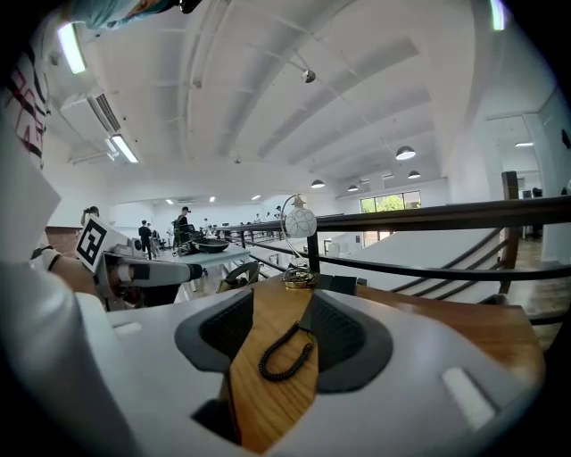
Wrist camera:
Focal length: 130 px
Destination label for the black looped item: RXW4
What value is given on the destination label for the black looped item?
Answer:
RXW4
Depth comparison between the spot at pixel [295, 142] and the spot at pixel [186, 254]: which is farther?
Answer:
the spot at pixel [295, 142]
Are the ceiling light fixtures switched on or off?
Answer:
The ceiling light fixtures are switched on.
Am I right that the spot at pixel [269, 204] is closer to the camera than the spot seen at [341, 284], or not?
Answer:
no
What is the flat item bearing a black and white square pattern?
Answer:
A fiducial marker tag
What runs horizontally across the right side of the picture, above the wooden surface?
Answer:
It is a dark railing with several horizontal bars.
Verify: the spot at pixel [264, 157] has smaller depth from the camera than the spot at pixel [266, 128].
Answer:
no
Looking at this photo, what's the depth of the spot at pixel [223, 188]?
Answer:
469 centimetres
